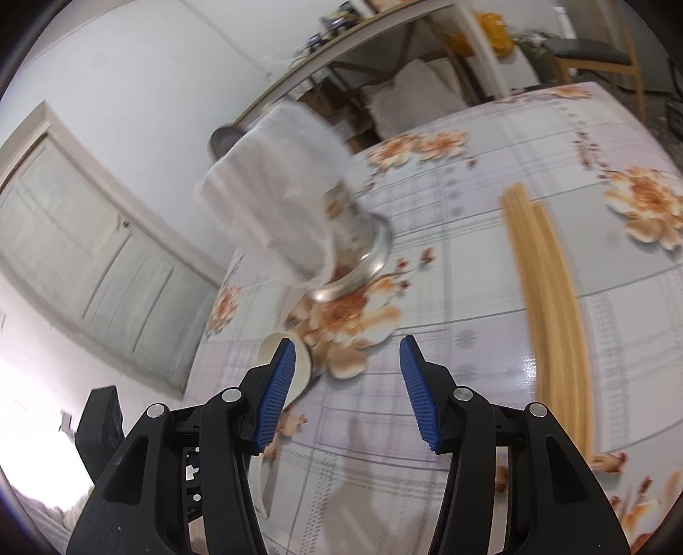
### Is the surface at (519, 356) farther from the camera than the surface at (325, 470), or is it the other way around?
the surface at (325, 470)

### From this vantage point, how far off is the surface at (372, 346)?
around 201 mm

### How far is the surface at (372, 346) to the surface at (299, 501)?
around 143 mm

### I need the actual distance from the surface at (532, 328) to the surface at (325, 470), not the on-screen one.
around 172 mm

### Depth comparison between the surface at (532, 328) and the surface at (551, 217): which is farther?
the surface at (551, 217)

